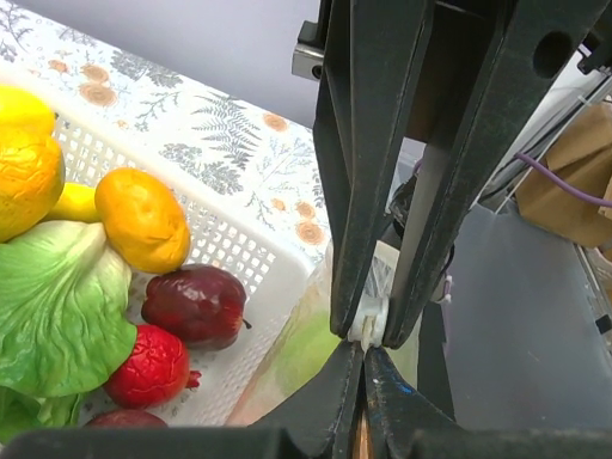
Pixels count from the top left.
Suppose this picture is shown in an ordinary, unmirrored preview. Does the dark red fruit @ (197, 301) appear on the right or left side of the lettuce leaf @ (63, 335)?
right
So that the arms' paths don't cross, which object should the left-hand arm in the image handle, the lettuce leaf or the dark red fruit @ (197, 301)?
the lettuce leaf
